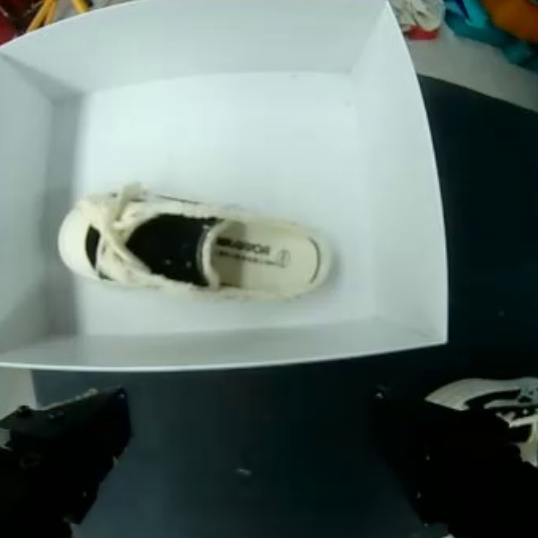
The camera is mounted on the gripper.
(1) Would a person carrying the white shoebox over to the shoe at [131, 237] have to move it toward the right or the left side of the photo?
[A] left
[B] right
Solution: [A] left
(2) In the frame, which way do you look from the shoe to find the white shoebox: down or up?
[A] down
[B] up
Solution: [B] up
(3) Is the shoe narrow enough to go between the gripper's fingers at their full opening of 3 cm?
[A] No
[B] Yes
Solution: [A] No
